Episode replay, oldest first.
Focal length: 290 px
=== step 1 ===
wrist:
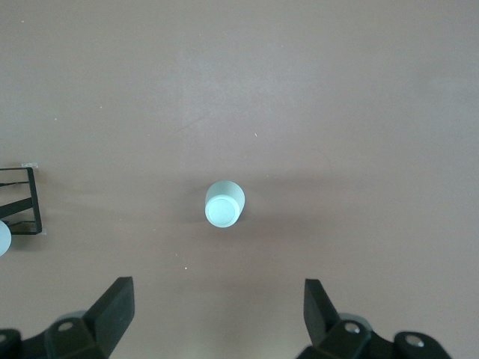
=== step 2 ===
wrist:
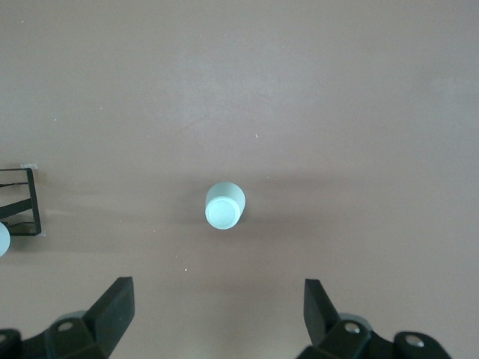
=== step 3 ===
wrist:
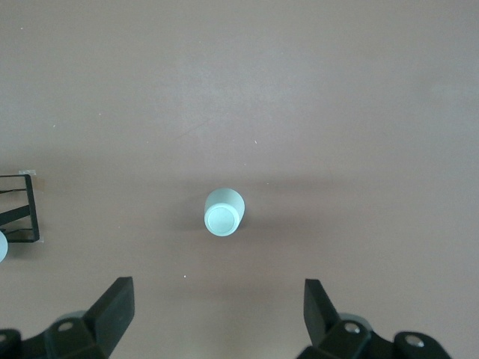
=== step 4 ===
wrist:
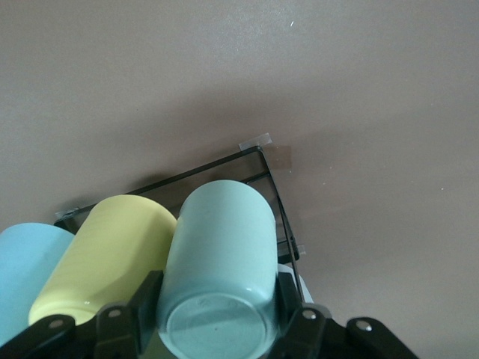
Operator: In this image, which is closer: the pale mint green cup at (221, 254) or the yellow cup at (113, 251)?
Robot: The pale mint green cup.
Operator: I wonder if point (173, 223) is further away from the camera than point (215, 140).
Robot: No.
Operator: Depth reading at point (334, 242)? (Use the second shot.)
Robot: About 56.5 centimeters.
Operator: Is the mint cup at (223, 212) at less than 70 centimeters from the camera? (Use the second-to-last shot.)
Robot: Yes.
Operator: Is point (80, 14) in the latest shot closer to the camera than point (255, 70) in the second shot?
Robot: Yes.
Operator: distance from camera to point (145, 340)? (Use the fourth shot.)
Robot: About 12.3 centimeters.
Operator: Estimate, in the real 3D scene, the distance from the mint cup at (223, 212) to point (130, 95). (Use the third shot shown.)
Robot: About 27.1 centimeters.
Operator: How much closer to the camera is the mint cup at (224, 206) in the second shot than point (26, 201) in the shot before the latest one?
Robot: 8.0 centimeters.
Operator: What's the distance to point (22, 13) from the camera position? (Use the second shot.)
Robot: About 49.5 centimeters.
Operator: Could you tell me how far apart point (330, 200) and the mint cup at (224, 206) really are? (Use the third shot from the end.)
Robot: About 21.4 centimeters.
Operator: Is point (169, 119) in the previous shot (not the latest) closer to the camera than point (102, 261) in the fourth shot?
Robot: No.
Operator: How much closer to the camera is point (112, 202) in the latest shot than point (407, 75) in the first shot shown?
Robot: 31.9 centimeters.
